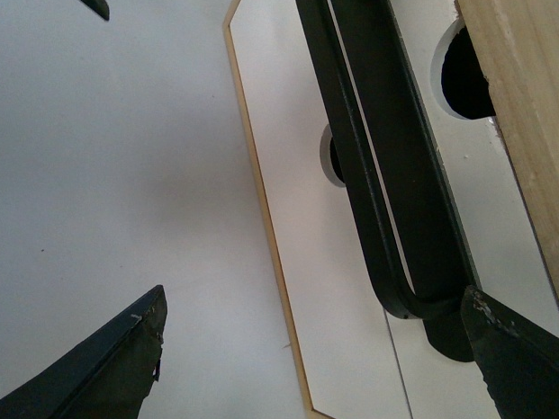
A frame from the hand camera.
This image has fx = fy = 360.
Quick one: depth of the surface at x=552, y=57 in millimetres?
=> 133
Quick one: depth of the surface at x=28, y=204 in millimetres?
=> 226
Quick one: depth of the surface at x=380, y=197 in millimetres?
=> 138
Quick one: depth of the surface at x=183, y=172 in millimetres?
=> 279
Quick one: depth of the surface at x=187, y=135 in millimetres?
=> 288
